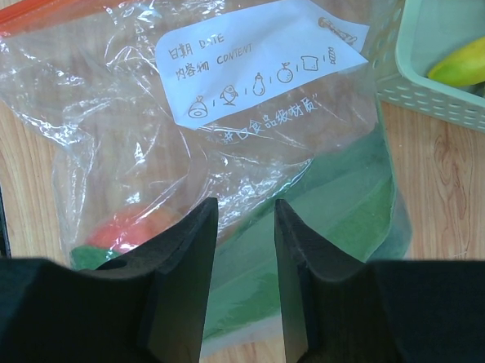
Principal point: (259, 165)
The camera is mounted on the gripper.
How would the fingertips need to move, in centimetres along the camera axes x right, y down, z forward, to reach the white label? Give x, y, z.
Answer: (-1.2, -7.3, 1.9)
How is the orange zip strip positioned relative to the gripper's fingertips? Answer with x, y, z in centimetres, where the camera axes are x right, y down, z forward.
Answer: (-11.3, -10.1, 1.9)
